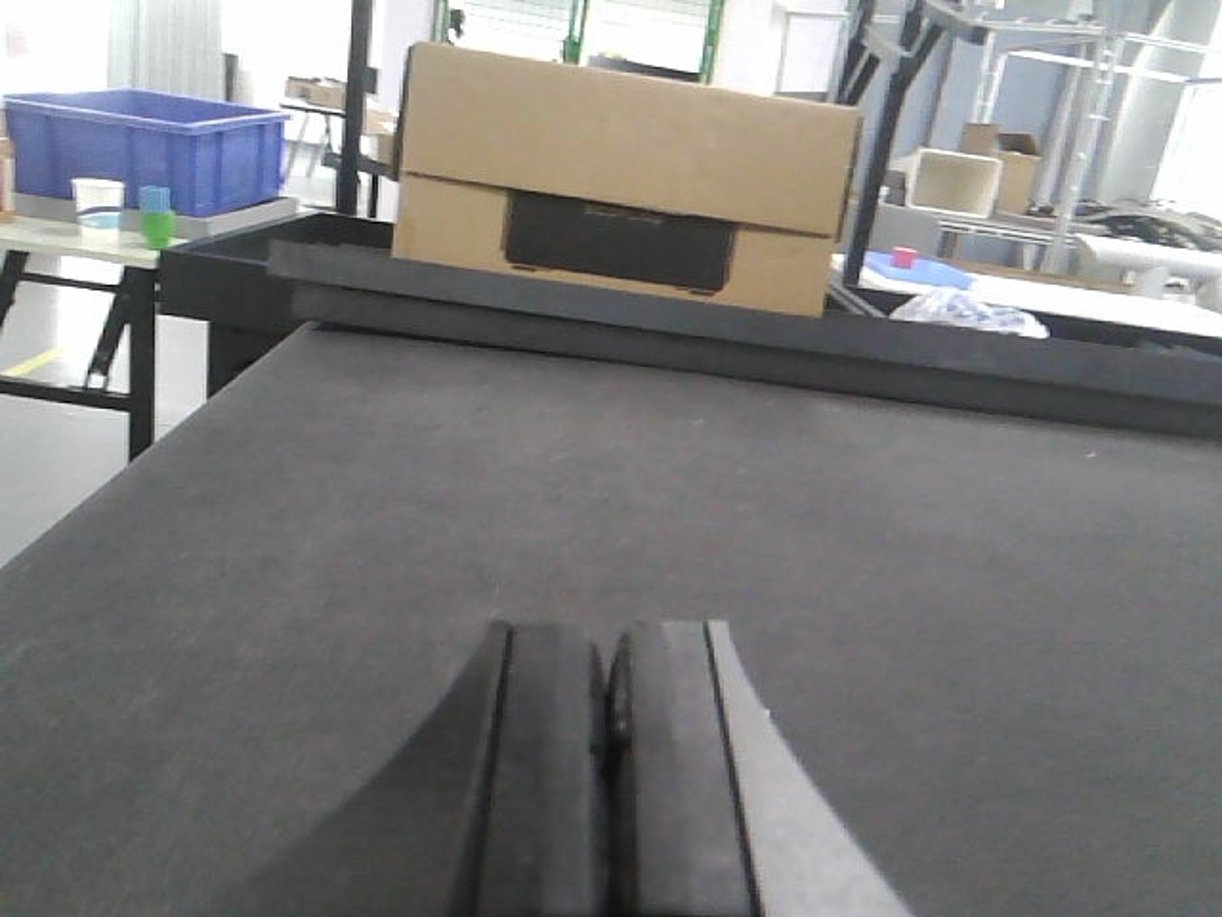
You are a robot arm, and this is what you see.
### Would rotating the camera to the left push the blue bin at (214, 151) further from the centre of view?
No

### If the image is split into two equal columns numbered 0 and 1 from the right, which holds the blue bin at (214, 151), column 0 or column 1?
Column 1

